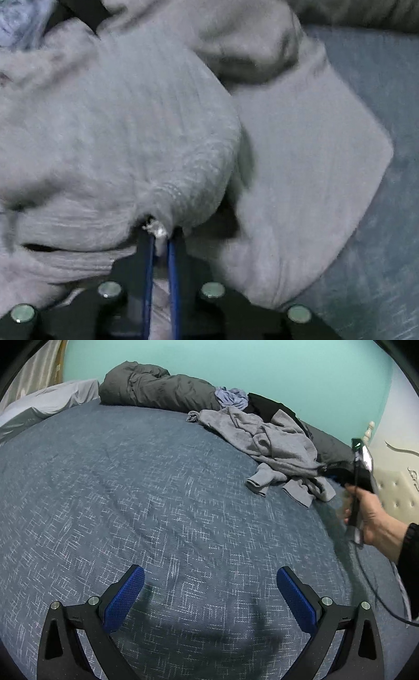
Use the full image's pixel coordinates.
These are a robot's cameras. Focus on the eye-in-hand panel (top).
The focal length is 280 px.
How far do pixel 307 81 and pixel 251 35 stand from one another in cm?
8.4

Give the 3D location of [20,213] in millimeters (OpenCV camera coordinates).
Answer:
(-139, 35, 173)

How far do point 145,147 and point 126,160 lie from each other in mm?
16

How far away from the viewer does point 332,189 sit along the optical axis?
20.4 cm

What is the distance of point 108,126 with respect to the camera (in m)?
0.176

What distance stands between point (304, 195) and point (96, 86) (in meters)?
0.180

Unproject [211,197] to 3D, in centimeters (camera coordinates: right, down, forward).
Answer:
(0.1, 1.5, 15.6)

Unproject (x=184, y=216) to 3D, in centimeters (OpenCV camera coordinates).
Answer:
(-1.1, 2.2, 12.8)

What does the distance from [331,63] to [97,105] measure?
1.070ft

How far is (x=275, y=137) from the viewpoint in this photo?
0.249m

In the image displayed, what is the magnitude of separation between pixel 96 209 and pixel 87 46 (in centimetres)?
17.1

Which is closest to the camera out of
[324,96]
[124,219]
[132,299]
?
[132,299]

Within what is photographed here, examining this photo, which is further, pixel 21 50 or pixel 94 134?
pixel 21 50

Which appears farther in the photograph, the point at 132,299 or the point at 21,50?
the point at 21,50

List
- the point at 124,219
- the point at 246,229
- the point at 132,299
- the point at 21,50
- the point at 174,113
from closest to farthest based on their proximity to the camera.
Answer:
the point at 132,299 < the point at 124,219 < the point at 246,229 < the point at 174,113 < the point at 21,50

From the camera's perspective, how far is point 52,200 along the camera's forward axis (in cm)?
15.9

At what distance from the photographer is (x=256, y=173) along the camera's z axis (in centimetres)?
21.7

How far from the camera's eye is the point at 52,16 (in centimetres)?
35.3

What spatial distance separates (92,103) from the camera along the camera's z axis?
18.7 cm

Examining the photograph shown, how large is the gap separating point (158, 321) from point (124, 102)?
0.486ft

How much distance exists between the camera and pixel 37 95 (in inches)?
7.66

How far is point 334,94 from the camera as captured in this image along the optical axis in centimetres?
29.3

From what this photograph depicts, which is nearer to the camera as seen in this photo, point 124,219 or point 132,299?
point 132,299
